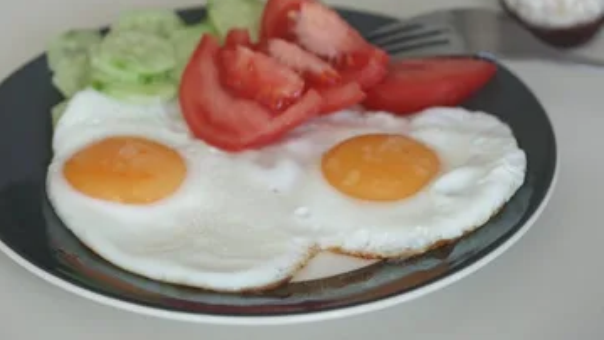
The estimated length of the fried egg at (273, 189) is 6.5 inches.
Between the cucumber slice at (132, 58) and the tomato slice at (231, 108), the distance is 1.9 inches.
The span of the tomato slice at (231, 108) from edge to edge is 1.7 inches.
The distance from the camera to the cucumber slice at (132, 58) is 34.5 inches.
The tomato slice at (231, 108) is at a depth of 33.4 inches.
